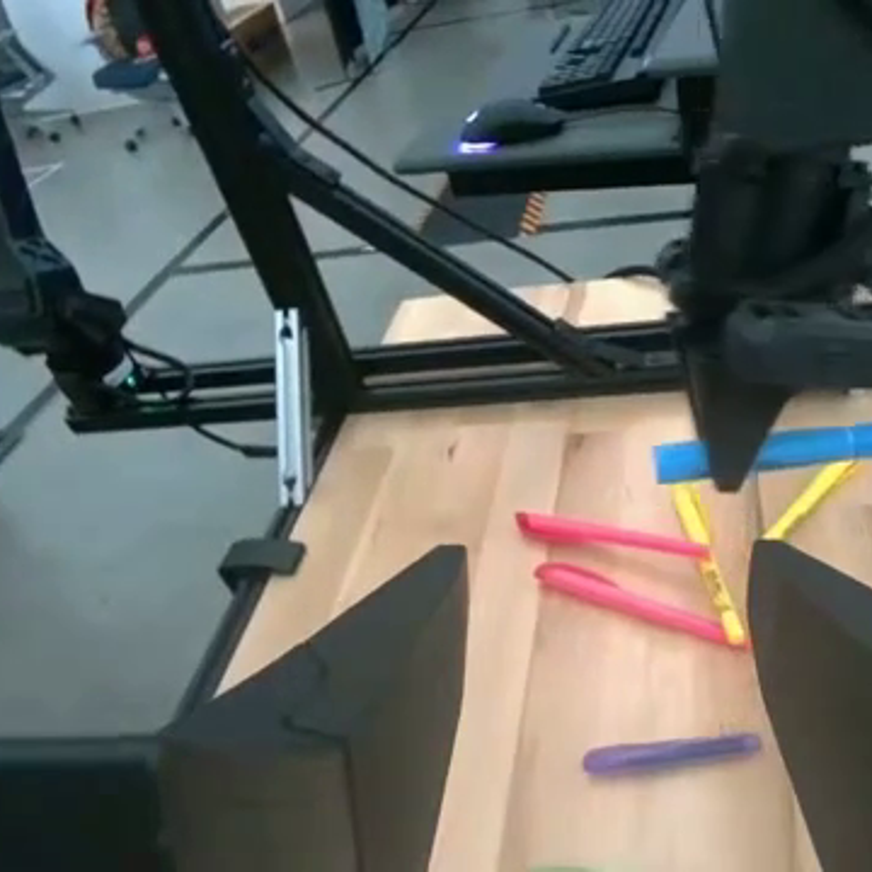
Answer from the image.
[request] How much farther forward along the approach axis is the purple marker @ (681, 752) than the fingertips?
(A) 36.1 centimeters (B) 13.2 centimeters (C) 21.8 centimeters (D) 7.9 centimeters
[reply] (C)
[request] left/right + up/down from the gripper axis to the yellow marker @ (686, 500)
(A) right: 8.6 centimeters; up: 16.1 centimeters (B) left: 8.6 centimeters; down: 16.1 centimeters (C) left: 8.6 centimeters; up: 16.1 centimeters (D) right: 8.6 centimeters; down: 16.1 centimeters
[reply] (D)
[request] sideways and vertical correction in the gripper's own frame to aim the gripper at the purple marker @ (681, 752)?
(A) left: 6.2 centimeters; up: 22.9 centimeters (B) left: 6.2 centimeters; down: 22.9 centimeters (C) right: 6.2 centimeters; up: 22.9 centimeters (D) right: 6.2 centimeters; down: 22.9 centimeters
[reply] (D)
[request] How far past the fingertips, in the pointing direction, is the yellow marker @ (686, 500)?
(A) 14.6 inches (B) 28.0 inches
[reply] (A)
